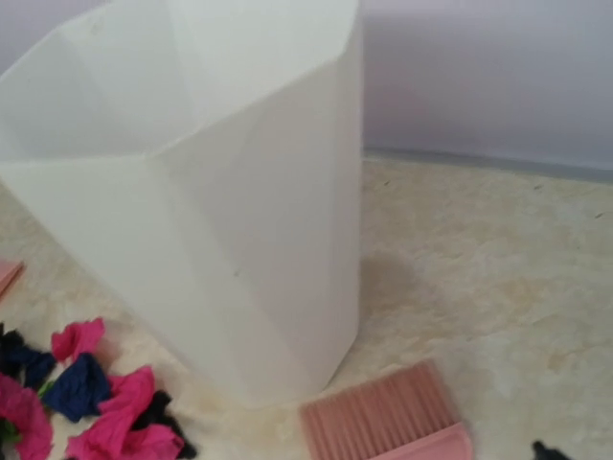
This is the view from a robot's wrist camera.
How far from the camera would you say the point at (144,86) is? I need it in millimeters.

Roughly 344 mm from the viewpoint.

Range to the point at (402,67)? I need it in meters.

Around 0.529 m.

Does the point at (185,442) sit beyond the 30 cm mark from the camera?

yes

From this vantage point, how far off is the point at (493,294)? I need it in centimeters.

43.4 cm.

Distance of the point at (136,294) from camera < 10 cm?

no

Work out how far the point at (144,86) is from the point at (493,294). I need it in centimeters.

It's about 35.0 cm.

